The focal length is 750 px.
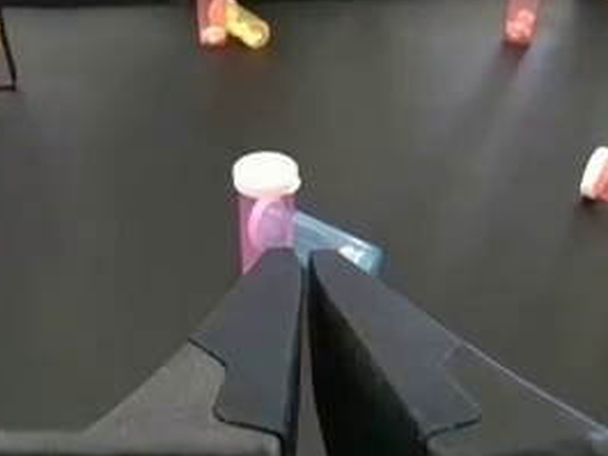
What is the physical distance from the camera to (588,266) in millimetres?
355

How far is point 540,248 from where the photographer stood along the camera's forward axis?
1.201 ft

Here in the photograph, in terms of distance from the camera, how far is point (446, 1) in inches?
26.69

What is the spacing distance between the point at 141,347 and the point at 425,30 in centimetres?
40.7

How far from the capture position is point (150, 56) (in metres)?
0.56

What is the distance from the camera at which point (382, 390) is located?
0.07m

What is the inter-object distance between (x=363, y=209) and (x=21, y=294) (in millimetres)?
174

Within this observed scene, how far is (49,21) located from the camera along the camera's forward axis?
2.074 feet

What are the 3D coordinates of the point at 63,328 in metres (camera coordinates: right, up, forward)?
(-0.102, -0.042, 0.309)

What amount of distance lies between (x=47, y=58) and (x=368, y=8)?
11.24 inches

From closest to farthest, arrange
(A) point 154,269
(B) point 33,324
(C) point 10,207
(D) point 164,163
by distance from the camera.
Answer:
(B) point 33,324 → (A) point 154,269 → (C) point 10,207 → (D) point 164,163

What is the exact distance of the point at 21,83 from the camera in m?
0.52

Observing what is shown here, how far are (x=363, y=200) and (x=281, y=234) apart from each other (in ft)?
0.34

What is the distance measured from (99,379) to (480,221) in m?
0.20

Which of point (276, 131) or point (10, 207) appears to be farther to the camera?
point (276, 131)

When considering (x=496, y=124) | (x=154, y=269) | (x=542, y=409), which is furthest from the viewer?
(x=496, y=124)

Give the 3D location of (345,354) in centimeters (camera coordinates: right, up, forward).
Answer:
(0.4, -1.4, 8.4)

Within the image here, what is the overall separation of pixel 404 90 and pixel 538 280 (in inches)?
8.23

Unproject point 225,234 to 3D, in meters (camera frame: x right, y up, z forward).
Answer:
(-0.039, -0.003, 0.369)

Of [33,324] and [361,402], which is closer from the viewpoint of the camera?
[361,402]

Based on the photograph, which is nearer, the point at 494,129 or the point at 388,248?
the point at 388,248

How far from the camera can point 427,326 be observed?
0.08m

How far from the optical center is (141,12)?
650 mm
